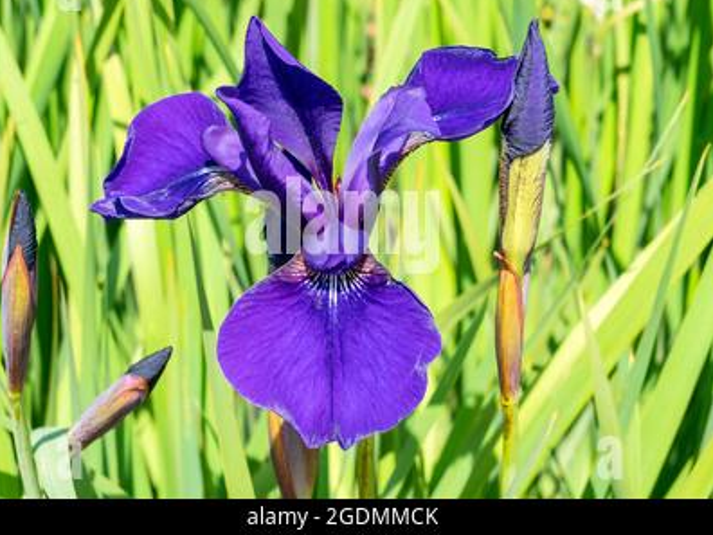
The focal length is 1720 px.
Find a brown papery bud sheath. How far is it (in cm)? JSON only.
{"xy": [119, 400], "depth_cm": 46.0}
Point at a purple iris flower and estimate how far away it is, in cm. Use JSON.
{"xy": [326, 278], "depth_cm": 45.3}
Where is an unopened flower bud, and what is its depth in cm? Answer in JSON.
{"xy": [18, 292], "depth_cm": 45.3}
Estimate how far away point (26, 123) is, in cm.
55.9
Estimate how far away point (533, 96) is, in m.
0.45
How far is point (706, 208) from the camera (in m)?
0.53
